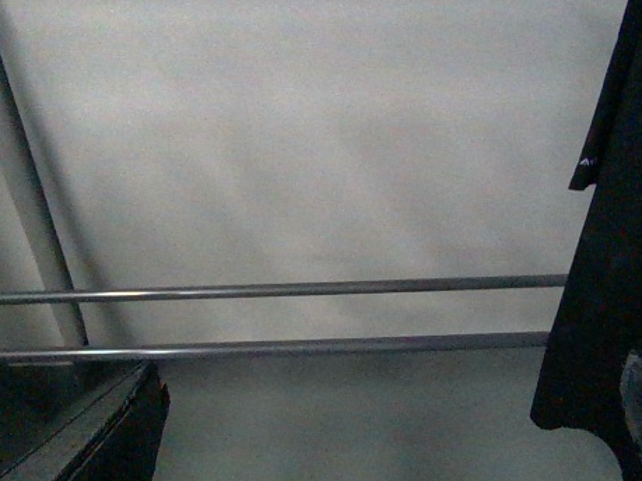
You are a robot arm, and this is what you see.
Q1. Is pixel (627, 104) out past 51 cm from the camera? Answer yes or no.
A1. yes

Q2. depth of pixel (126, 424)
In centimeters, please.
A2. 8.4 cm

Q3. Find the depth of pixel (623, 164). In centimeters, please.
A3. 70.2 cm

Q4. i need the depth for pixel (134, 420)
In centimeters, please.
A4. 8.7 cm

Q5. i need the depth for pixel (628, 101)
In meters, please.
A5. 0.678 m

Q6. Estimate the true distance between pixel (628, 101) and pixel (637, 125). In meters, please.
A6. 0.031 m

